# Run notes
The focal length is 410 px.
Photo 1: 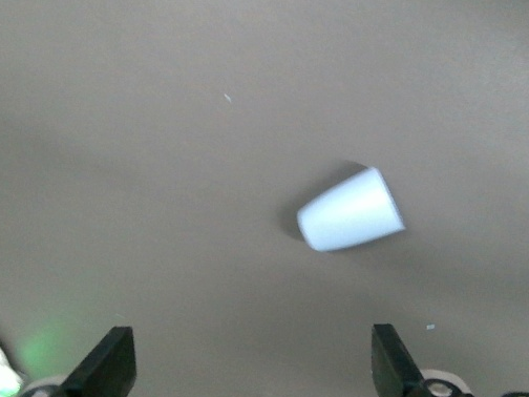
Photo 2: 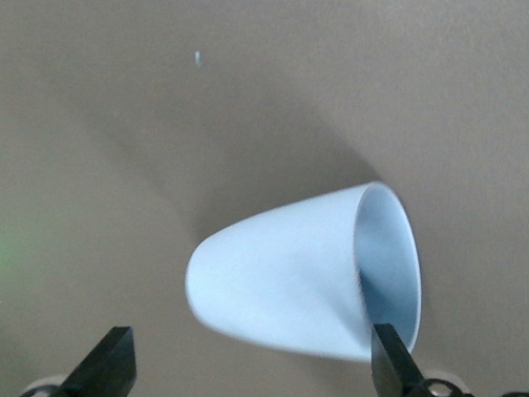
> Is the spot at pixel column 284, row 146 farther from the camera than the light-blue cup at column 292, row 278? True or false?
True.
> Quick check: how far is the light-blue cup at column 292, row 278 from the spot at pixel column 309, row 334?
1.0 inches.
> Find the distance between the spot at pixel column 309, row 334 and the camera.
6.8 inches.
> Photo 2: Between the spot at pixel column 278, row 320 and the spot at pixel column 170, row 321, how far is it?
6.1 inches.
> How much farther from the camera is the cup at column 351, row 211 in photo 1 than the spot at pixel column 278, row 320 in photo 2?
11.5 inches.
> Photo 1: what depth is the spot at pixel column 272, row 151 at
19.7 inches.
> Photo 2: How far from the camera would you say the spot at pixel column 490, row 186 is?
7.2 inches.
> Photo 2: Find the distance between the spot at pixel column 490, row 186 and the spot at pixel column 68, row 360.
15.3 inches.
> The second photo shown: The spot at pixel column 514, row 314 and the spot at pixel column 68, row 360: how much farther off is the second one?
7.6 inches.
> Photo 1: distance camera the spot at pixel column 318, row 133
19.3 inches.
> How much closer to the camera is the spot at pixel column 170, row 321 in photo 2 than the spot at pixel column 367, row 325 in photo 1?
9.8 inches.
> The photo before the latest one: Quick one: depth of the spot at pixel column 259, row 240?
21.1 inches.
